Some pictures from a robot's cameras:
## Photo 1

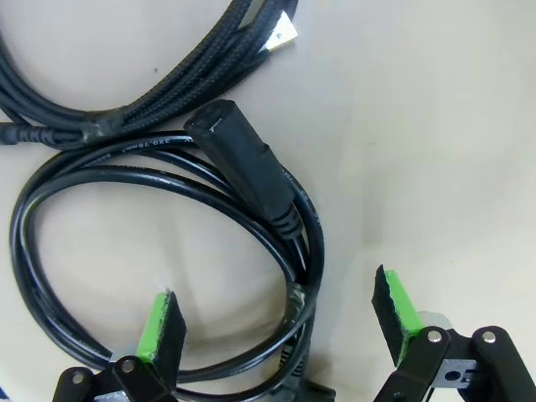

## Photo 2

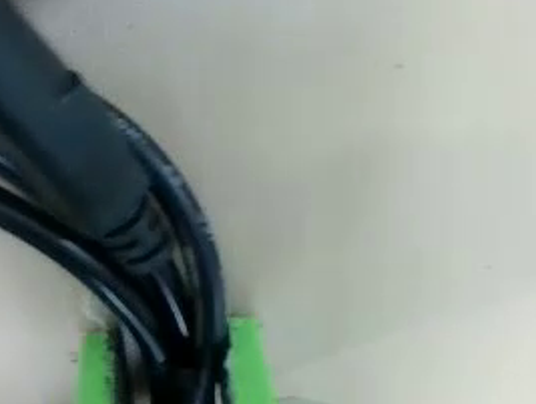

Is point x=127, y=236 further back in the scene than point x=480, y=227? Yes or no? No.
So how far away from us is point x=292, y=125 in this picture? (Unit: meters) Somewhere near 0.141 metres.
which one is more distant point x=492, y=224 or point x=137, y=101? I'd go with point x=492, y=224.
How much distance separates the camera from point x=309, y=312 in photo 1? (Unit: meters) I'd say 0.151 metres.
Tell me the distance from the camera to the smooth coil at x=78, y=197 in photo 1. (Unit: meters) Its depth is about 0.153 metres.
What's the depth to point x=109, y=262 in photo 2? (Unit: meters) Estimated at 0.135 metres.
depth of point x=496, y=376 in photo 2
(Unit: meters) Looks like 0.178 metres.
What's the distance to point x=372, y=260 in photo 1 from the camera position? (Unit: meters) It's 0.164 metres away.
